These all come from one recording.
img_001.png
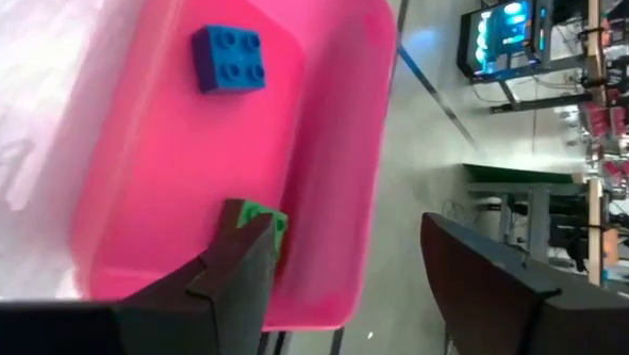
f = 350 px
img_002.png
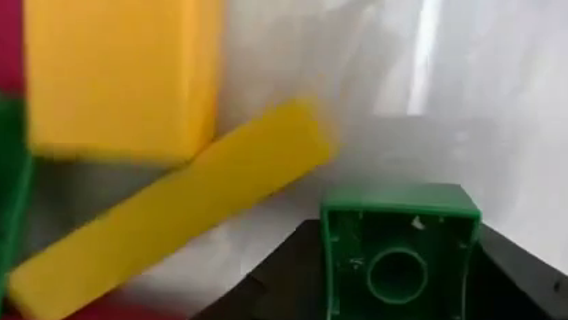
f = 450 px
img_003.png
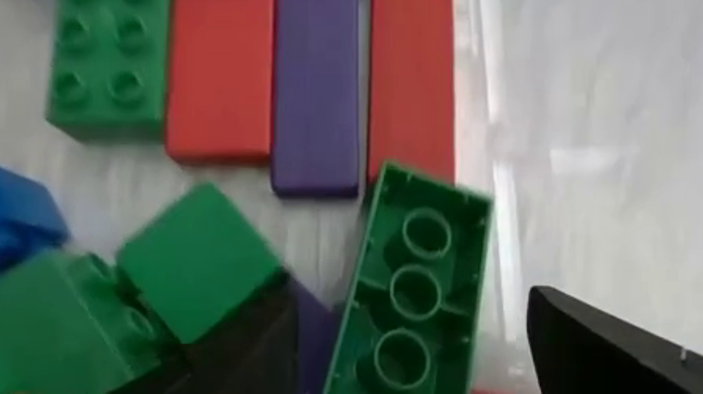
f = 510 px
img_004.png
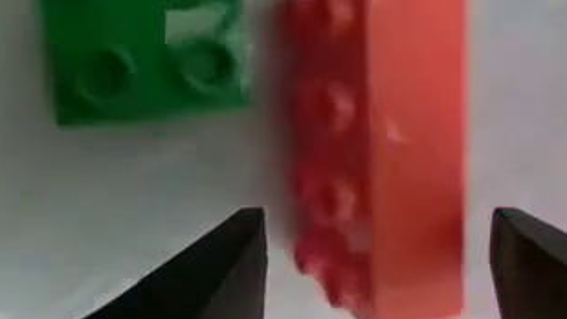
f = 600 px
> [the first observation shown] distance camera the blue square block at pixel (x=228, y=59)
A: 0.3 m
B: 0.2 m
B
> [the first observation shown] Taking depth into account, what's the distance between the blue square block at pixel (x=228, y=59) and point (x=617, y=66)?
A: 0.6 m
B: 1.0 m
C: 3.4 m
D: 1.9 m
C
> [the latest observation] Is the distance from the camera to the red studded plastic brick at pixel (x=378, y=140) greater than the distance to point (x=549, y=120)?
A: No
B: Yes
A
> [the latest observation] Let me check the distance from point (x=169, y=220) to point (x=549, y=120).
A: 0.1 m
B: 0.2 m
A
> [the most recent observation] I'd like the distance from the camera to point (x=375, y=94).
0.1 m.
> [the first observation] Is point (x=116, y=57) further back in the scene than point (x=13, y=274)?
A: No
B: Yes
B
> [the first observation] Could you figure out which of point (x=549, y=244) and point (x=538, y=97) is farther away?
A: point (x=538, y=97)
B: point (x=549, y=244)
A
